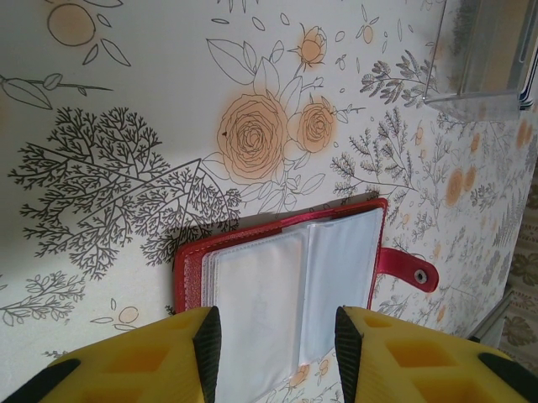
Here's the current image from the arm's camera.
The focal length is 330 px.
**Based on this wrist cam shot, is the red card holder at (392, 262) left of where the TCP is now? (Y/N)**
N

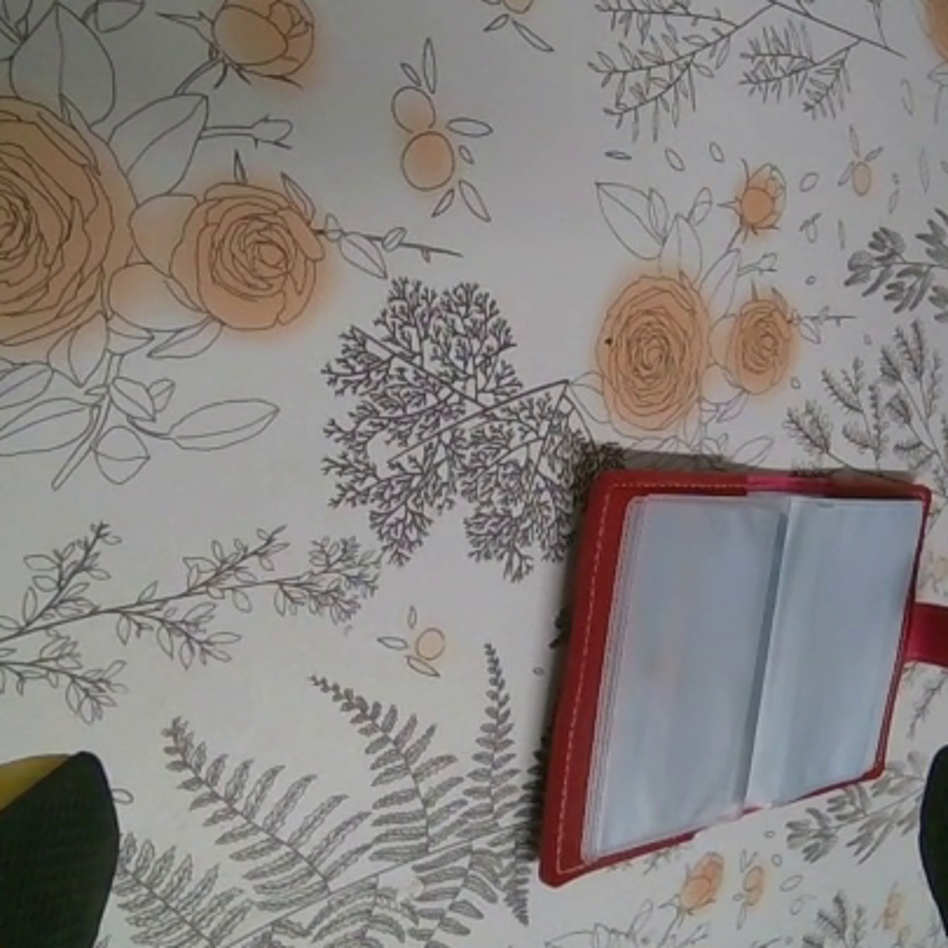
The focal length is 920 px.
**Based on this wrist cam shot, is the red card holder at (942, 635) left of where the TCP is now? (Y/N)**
N

